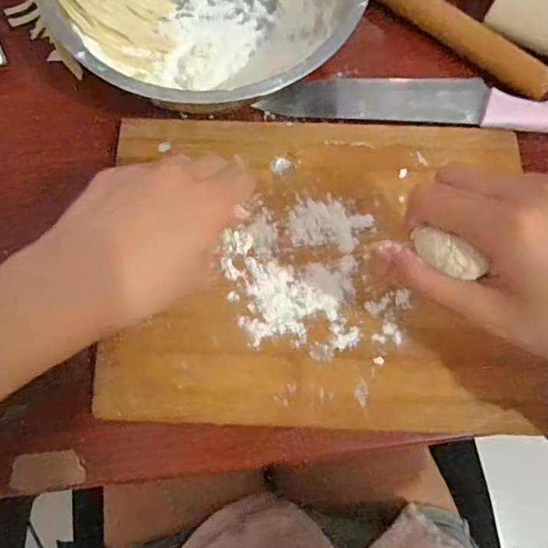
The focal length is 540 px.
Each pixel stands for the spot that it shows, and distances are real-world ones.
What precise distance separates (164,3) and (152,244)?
10.29 inches

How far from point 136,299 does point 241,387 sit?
0.122 meters

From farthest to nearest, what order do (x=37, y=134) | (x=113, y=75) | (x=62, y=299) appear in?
1. (x=37, y=134)
2. (x=113, y=75)
3. (x=62, y=299)

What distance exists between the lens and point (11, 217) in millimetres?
438

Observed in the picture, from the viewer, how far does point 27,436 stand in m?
0.328

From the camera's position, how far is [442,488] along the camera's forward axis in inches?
23.66

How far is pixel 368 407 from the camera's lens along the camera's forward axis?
1.123 feet

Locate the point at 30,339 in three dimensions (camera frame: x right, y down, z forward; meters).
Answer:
(-0.102, 0.027, 0.217)

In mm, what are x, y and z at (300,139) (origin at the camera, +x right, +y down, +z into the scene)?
(18, -97, 383)

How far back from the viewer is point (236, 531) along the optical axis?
511 mm

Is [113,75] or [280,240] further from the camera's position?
[280,240]

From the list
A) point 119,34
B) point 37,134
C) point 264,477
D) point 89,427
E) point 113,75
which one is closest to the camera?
point 113,75

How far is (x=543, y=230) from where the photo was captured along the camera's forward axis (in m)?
0.222

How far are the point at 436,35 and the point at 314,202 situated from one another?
16.9cm

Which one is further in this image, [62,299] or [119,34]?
[119,34]

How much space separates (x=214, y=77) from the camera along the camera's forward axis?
0.393 meters

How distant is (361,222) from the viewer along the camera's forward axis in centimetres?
36.8

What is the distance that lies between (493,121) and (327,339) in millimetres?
205

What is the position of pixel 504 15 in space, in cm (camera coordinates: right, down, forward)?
(17.4, -19.8, 41.8)

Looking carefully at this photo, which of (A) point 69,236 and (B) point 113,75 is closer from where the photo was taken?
(A) point 69,236

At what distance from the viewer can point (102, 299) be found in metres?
0.230

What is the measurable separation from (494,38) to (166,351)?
0.326m

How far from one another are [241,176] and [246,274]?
0.261ft
